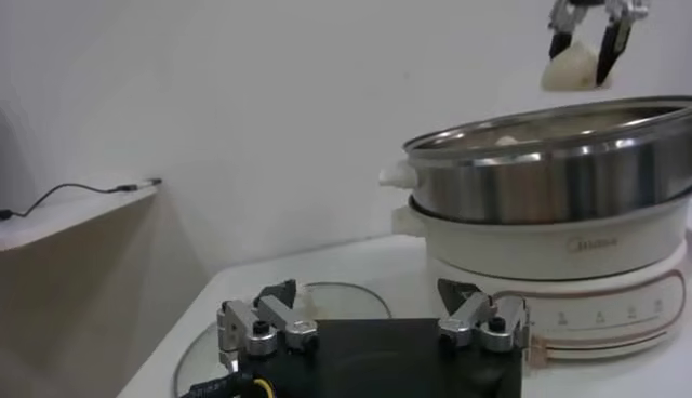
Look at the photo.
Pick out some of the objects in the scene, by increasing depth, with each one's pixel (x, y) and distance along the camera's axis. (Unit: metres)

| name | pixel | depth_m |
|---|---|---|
| stainless steel steamer pot | [601, 159] | 0.273 |
| white electric cooker | [613, 287] | 0.302 |
| white shelf | [49, 220] | 0.530 |
| black cable | [5, 214] | 0.637 |

